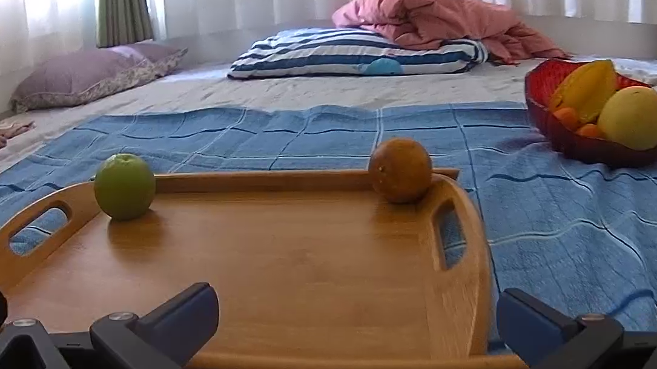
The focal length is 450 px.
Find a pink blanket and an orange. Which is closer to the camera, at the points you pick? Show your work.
Pink blanket: at (443, 27), depth: about 114.2 cm
Orange: at (401, 178), depth: about 35.5 cm
Depths: 35.5 < 114.2
Closer: orange
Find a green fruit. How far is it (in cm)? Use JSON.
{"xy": [123, 186], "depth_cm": 35.1}
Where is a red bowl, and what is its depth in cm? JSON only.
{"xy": [588, 148], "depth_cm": 46.1}
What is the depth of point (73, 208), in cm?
35.8
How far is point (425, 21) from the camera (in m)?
1.139
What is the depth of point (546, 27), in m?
1.572
